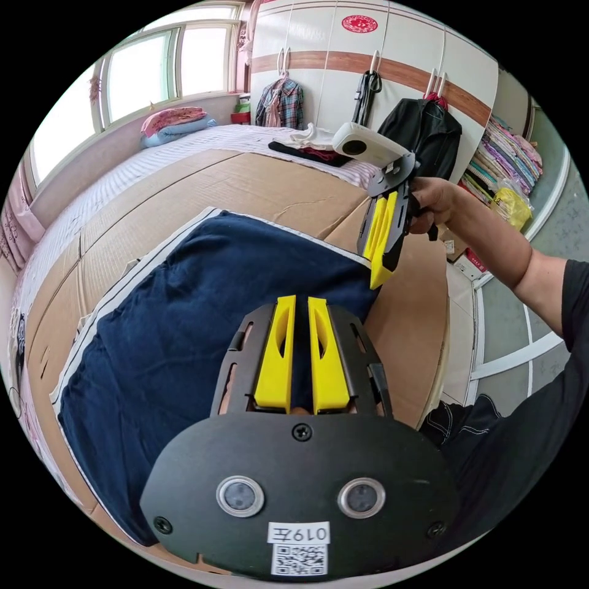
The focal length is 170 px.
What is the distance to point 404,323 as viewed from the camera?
0.808 feet

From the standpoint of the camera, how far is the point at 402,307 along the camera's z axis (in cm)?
26.1

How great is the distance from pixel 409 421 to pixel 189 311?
1.092ft

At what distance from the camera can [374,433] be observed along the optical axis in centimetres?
4.5

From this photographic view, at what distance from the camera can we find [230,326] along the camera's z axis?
7.41 inches

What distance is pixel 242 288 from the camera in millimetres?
217

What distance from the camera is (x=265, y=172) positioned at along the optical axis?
1.501 ft

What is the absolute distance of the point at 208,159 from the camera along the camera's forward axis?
0.537 metres

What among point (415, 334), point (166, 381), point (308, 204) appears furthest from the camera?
point (308, 204)

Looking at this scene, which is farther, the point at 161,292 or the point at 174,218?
the point at 174,218

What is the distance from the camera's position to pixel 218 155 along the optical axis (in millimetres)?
561

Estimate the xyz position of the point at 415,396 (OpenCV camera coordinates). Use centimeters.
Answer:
(17.3, 14.3, 19.1)

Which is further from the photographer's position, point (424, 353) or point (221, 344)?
point (424, 353)

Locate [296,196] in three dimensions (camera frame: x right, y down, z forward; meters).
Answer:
(-0.002, -0.255, 0.388)

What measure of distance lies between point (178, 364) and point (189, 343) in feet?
0.090

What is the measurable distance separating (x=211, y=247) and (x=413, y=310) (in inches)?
13.97

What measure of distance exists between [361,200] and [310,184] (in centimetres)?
14.9

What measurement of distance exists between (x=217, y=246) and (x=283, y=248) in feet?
0.348

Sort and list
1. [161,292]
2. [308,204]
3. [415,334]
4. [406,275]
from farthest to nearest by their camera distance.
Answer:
[308,204] > [406,275] > [415,334] > [161,292]

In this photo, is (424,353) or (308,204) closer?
(424,353)

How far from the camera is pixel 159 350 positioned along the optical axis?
161mm

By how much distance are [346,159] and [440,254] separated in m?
0.574

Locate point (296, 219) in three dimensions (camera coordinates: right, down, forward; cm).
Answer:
(0.0, -16.4, 33.9)
